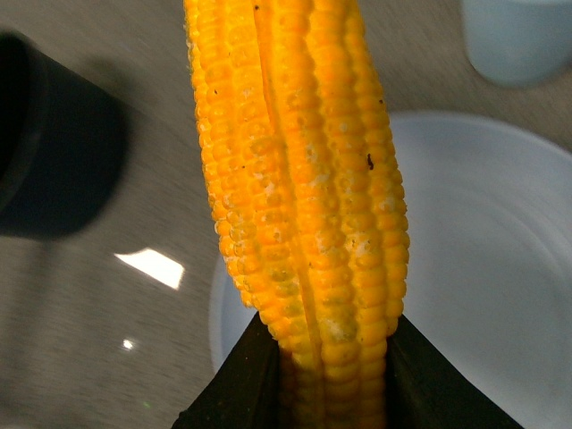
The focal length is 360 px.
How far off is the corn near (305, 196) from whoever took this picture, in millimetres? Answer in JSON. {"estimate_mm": 73}
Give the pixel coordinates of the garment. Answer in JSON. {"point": null}
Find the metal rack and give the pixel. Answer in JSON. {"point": null}
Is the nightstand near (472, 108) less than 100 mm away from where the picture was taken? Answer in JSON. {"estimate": null}
